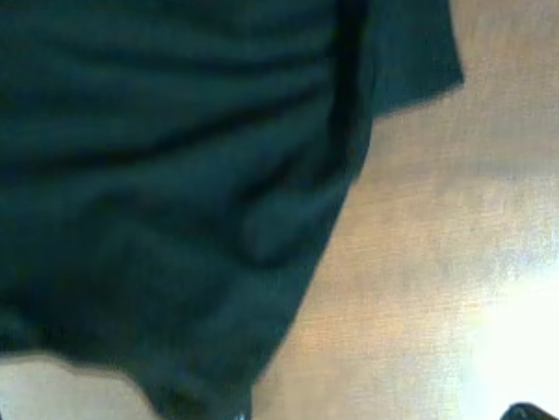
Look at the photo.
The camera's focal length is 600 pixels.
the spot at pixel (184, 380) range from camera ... 38 cm.
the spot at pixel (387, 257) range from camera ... 39 cm.
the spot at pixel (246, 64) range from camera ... 38 cm.
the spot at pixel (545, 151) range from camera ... 37 cm.
